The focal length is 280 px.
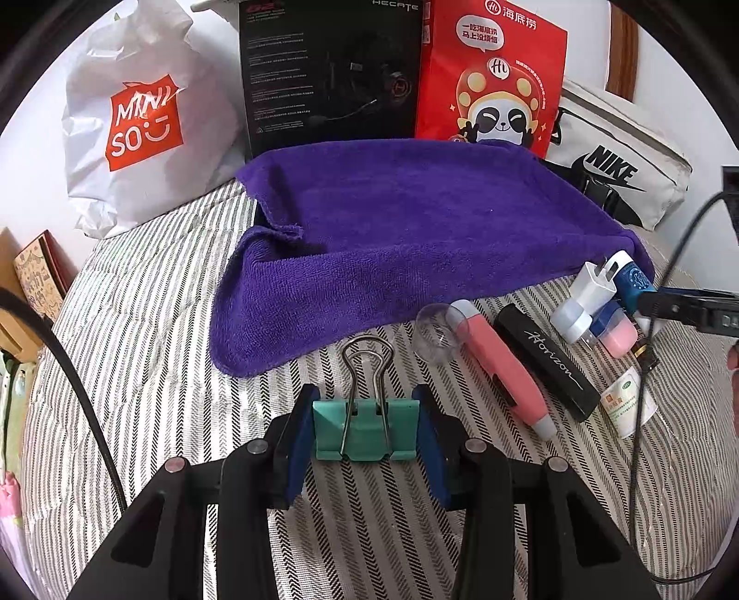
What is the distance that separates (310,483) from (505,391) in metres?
0.097

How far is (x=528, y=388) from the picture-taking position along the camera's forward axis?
4.53 inches

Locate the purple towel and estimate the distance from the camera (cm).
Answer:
(397,231), 20.1 cm

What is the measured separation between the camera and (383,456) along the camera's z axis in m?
0.103

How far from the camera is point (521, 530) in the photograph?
8.3 cm

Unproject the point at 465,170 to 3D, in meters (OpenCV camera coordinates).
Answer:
(0.122, -0.180, 0.289)

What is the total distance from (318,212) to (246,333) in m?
0.132

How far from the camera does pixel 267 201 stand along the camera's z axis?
175 mm

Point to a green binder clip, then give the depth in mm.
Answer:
(366,432), 99 mm

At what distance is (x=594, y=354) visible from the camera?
13.9cm

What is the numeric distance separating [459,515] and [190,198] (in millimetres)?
361

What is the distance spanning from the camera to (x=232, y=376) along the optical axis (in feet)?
0.415

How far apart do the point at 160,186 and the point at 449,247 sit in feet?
0.938

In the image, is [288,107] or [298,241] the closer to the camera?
[298,241]

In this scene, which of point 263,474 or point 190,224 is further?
point 190,224

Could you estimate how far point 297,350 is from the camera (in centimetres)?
13.9

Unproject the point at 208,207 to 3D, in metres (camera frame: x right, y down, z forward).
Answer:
(-0.164, -0.119, 0.249)

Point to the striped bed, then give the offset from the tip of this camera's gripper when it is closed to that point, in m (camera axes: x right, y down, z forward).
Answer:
[153, 296], offset (-0.158, -0.053, 0.038)

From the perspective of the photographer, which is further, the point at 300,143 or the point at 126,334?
the point at 300,143

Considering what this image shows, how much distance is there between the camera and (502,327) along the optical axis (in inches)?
5.67
